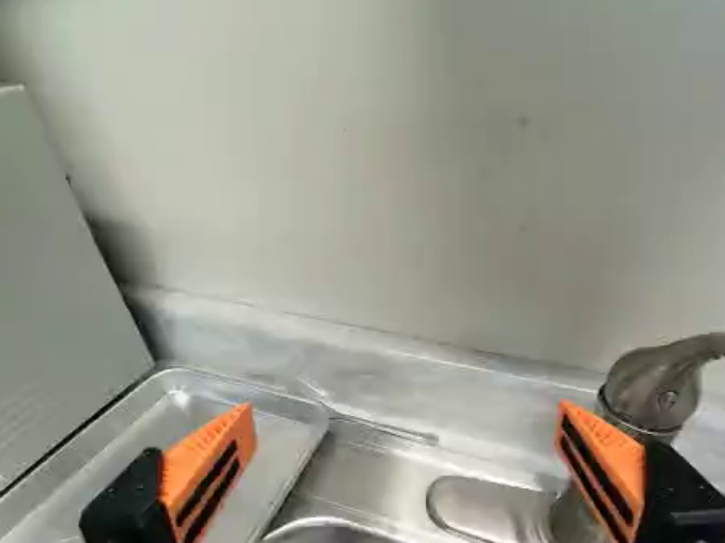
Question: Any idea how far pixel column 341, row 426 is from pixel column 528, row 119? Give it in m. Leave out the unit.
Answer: 0.339

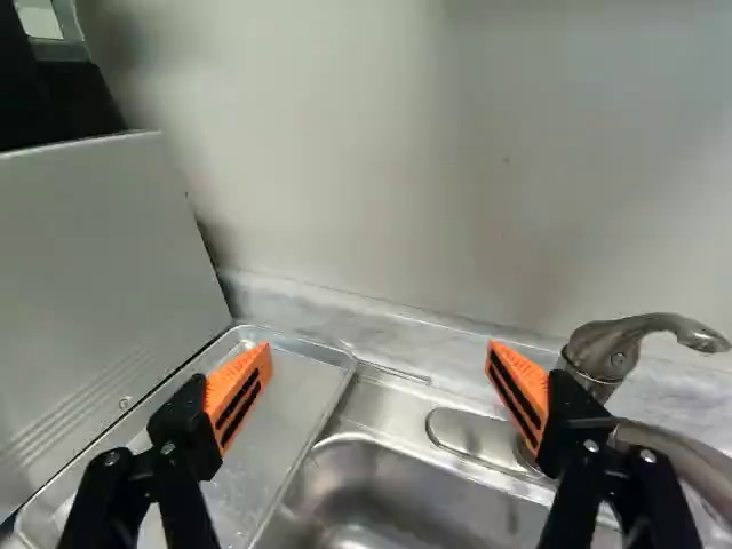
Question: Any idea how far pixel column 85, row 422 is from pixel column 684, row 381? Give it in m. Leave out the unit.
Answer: 0.680

